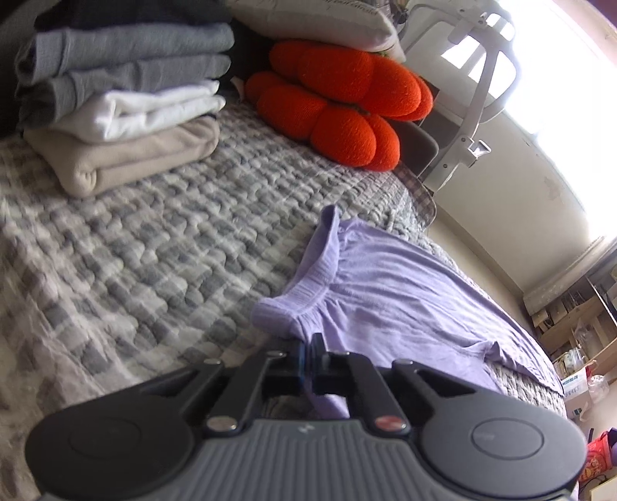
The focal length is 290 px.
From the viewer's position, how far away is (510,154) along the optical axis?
1663mm

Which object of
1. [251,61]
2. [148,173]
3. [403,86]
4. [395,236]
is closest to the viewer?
[148,173]

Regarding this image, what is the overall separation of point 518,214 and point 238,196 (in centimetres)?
238.6

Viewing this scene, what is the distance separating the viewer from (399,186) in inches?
25.92

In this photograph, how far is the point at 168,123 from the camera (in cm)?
23.0

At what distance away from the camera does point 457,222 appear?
2088mm

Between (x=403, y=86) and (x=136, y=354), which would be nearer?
(x=136, y=354)

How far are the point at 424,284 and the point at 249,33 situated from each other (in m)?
0.581

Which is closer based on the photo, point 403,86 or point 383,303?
point 383,303

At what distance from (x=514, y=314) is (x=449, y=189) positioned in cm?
111.5

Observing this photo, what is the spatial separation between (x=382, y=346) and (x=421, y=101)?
1.712 feet

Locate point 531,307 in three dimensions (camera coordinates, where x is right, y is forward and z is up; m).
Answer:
(1.947, 1.896, -0.311)

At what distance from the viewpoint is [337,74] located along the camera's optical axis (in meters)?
0.409

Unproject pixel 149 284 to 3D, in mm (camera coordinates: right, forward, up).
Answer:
(-107, 180, -9)

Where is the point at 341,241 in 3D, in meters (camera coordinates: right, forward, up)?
(0.042, 0.323, 0.033)

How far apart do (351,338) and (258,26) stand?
1.894ft

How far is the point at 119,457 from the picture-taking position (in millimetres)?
41

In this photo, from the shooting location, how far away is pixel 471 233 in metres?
2.078

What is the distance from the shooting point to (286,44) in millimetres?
434

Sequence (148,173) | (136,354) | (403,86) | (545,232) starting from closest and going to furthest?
(136,354) → (148,173) → (403,86) → (545,232)

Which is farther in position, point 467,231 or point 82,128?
point 467,231

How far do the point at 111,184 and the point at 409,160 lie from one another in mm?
725

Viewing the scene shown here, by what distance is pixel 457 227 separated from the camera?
2.096 m
